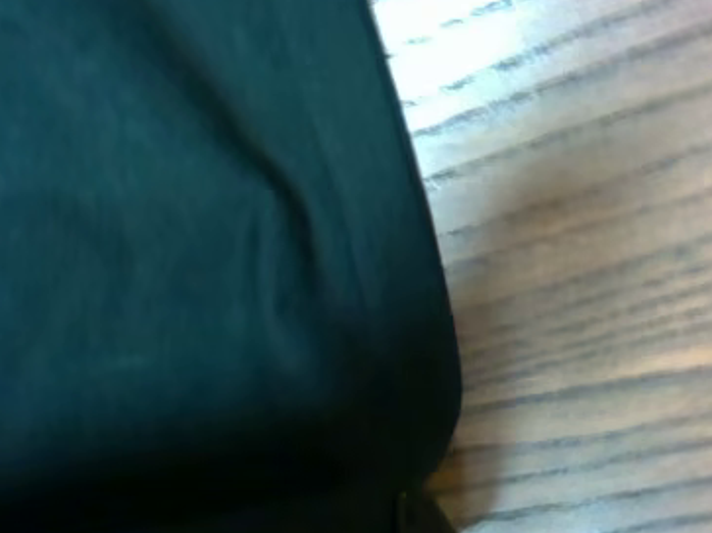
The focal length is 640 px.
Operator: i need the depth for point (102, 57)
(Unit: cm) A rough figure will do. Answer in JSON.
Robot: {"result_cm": 14}
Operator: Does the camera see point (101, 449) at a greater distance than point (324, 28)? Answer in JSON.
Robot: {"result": true}
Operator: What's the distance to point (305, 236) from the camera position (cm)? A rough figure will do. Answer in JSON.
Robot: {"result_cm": 14}
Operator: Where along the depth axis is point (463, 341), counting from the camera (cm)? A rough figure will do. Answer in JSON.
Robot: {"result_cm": 14}
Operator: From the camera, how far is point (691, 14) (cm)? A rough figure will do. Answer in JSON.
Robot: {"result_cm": 12}
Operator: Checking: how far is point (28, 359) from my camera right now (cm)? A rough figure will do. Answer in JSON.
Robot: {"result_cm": 16}
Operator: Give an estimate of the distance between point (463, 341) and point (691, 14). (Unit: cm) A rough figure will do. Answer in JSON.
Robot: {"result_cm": 8}
